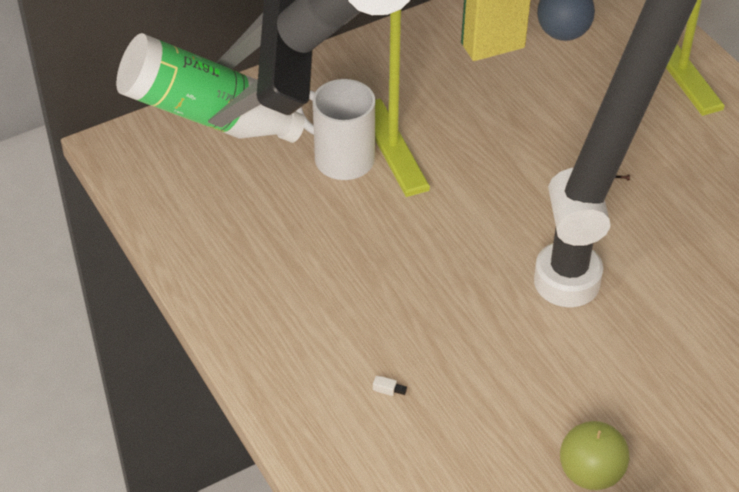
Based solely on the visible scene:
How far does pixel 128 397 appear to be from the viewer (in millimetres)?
2236

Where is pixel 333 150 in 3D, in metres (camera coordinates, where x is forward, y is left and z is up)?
(1.739, 0.041, 0.111)

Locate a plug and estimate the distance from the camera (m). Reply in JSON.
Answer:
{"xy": [388, 386], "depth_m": 1.560}

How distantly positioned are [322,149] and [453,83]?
0.228 metres

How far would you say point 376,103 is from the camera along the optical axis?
1.843m

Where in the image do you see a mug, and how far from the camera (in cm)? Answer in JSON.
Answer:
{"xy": [342, 138], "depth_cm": 172.2}

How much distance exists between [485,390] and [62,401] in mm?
1254

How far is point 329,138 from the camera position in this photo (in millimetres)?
1727

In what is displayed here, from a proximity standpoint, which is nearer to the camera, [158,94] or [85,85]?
[158,94]

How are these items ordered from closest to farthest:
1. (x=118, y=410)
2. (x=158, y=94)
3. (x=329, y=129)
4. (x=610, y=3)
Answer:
(x=158, y=94) → (x=329, y=129) → (x=610, y=3) → (x=118, y=410)

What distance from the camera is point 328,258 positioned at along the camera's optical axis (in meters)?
1.692

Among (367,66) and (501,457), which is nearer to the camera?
(501,457)

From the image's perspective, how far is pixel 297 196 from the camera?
5.759 feet

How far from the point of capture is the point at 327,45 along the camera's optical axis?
1931 mm

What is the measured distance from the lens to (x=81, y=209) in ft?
6.292

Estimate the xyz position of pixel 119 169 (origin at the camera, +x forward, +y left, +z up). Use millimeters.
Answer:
(1784, 297, 91)

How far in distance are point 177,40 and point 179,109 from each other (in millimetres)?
439

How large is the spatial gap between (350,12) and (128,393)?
111.2 cm

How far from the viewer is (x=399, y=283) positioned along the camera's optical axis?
5.473 feet
